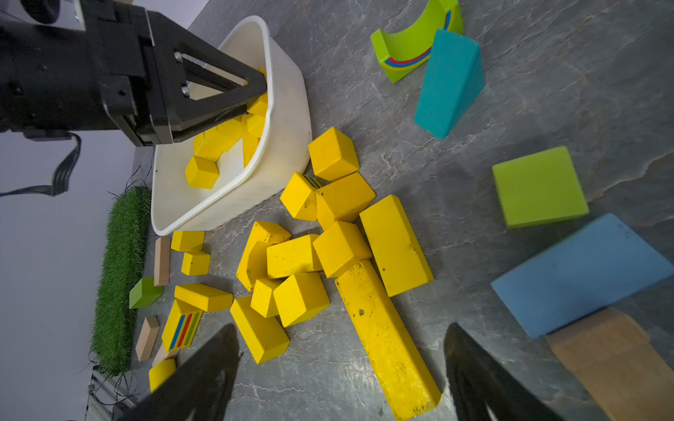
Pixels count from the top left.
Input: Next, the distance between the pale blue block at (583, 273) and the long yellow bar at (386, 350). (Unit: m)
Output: 0.112 metres
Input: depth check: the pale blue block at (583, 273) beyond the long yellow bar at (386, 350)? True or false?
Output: False
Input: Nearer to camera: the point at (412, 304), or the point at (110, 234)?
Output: The point at (412, 304)
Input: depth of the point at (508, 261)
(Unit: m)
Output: 0.138 metres
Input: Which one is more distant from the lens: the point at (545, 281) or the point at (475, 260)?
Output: The point at (475, 260)
